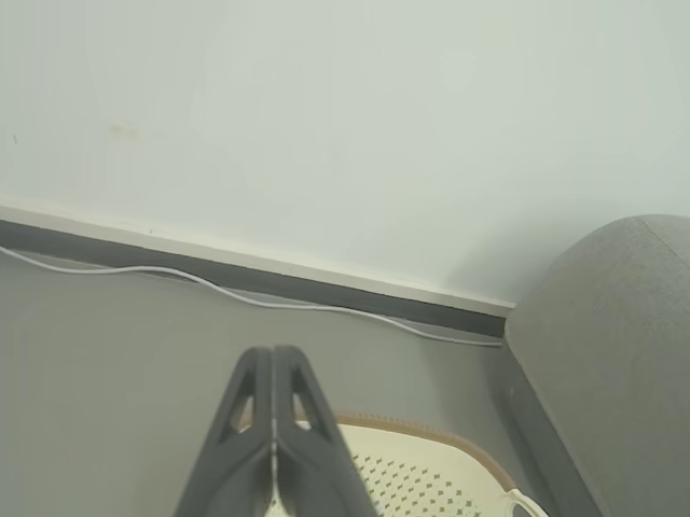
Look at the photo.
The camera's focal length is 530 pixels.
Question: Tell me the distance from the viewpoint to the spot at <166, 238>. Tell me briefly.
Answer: Looking through the camera, the spot at <166, 238> is about 75.0cm away.

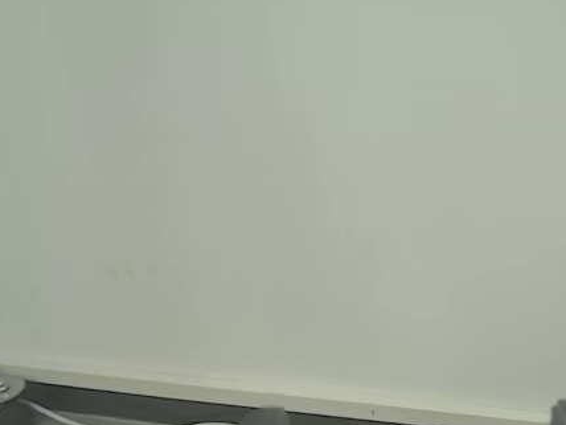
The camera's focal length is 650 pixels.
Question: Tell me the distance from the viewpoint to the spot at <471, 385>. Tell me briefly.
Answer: Looking through the camera, the spot at <471, 385> is about 61.8cm away.

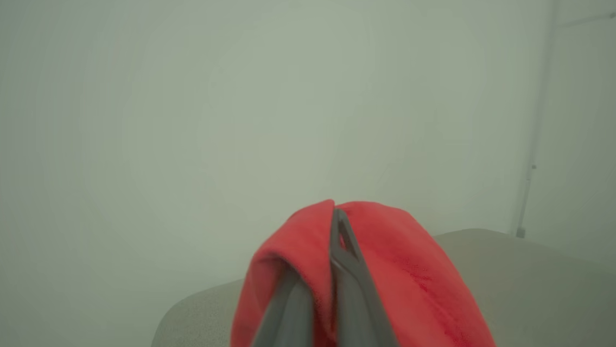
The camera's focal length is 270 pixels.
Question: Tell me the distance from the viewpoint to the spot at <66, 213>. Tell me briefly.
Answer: Looking through the camera, the spot at <66, 213> is about 56.6cm away.

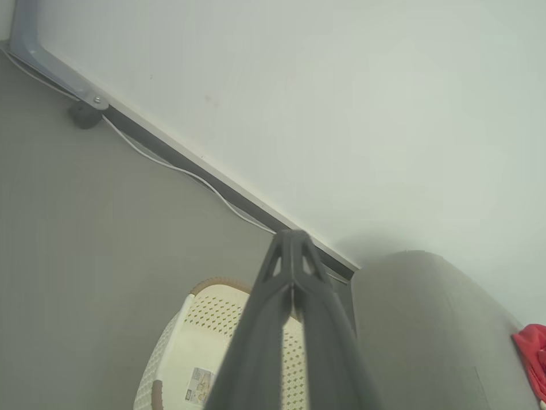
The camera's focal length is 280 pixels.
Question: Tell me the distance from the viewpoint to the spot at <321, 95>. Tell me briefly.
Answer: Looking through the camera, the spot at <321, 95> is about 60.4cm away.

